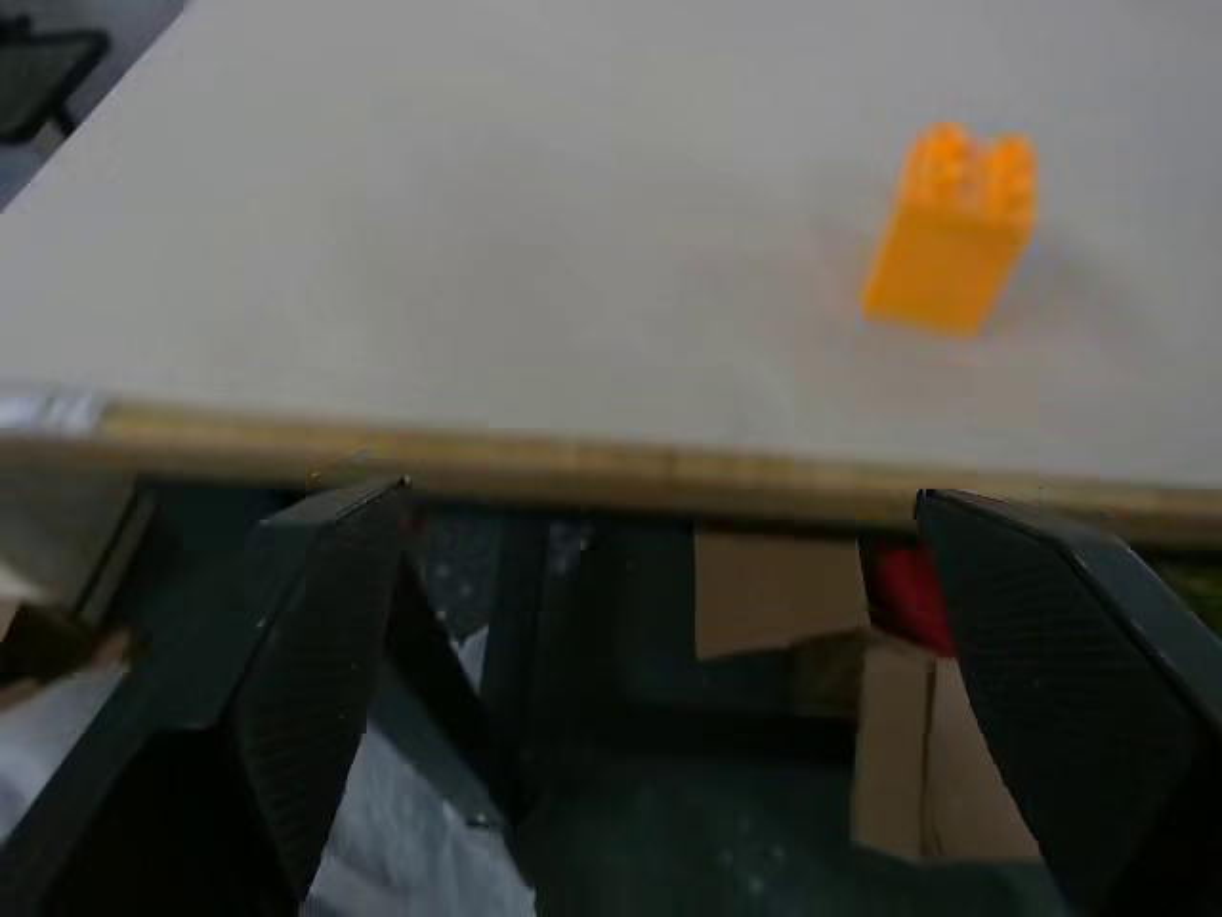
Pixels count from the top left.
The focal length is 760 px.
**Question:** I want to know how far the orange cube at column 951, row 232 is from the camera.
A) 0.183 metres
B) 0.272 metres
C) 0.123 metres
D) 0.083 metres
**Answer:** A

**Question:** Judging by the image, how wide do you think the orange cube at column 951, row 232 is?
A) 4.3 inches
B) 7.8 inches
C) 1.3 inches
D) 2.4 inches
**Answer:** C

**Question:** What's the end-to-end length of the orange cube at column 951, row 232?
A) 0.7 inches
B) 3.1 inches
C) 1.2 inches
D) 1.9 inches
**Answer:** D

